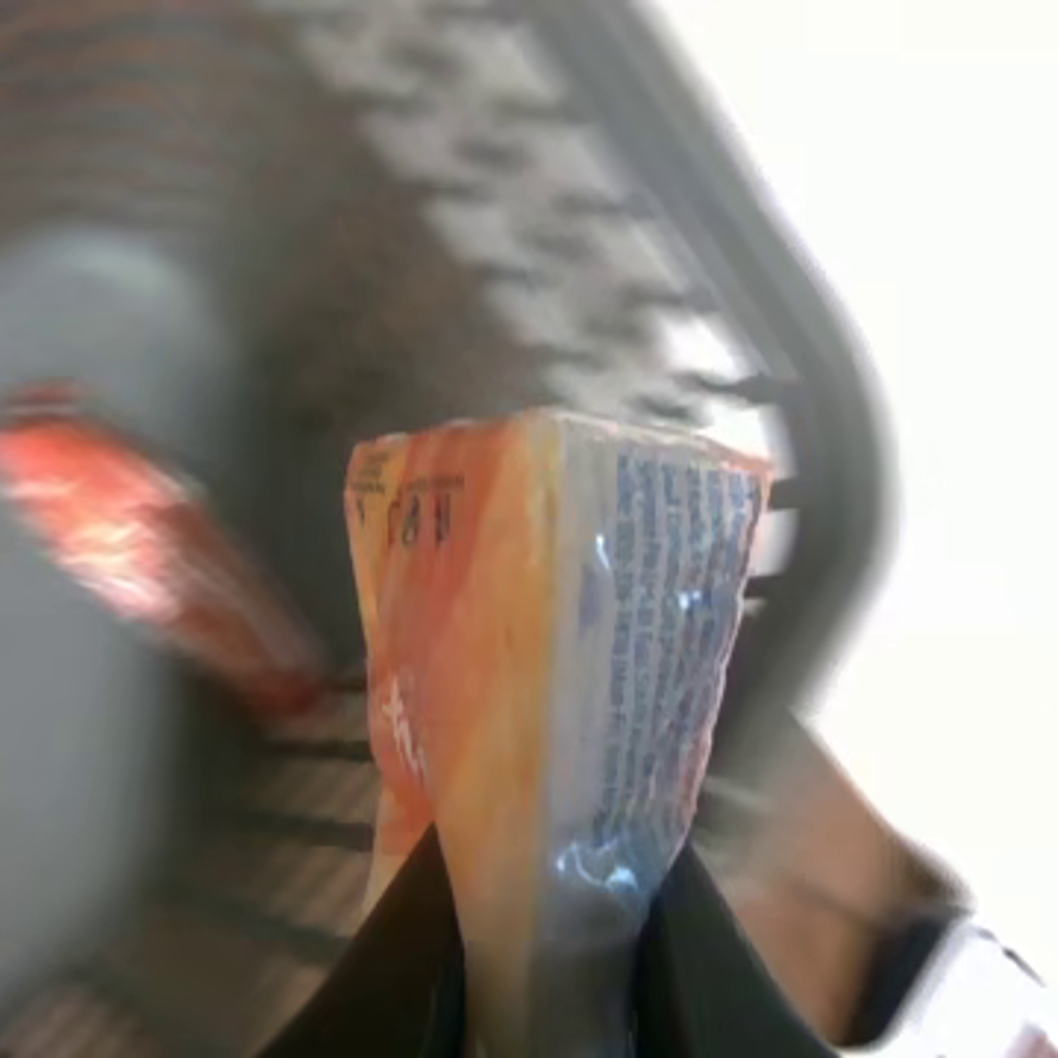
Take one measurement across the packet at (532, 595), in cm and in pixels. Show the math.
Real span ≈ 3.8 cm
Opposite edges: (458, 922), (573, 415)
Apparent span = √((573 - 458)² + (922 - 415)²) = 520 px
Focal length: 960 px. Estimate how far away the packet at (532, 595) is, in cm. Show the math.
Depth = focal length × real span / apparent span = 960 × 3.8 / 520 = 7.0 cm
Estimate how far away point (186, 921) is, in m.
0.314
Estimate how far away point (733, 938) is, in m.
0.068
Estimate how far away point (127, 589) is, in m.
0.380
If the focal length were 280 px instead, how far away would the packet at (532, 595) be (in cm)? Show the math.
Depth = focal length × real span / apparent span = 280 × 3.8 / 520 = 2.0 cm
